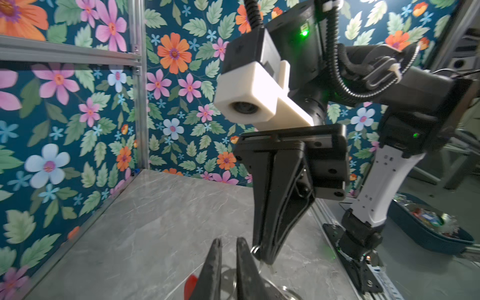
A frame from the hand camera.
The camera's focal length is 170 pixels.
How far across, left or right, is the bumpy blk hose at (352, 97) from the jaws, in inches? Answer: 6 to the right
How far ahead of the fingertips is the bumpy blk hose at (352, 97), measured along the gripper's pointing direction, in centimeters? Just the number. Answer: 13
